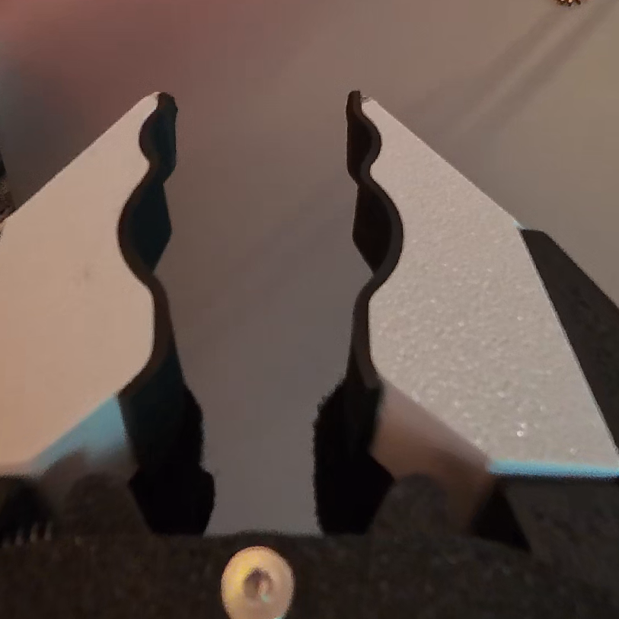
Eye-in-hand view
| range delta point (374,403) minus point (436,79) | -0.208 m |
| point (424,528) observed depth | 0.064 m |
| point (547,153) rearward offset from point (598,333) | 0.167 m |
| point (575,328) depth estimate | 0.082 m |
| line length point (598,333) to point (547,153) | 0.190 m |
